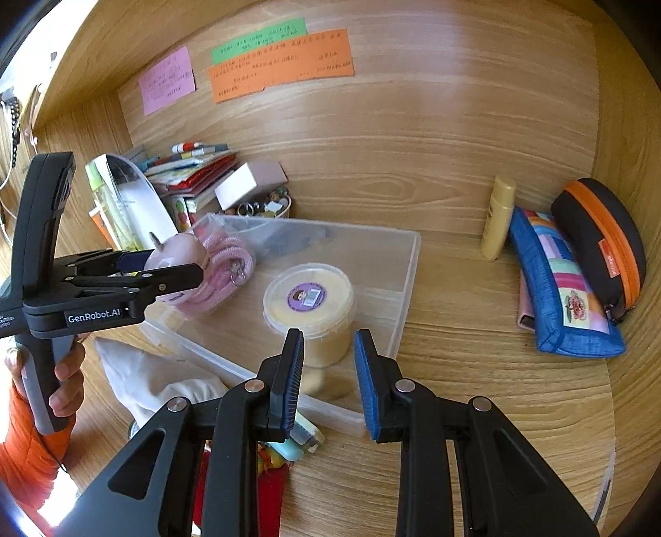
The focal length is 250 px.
| the spot at x=253, y=88 camera range | 0.266 m |
| the spot at x=318, y=69 ↔ the spot at x=253, y=88 distance | 0.096 m |
| depth reading for the spot at x=459, y=255 | 0.289 m |
| distance camera to the spot at x=275, y=193 | 0.335 m |
| depth reading for the spot at x=227, y=274 | 0.282 m |
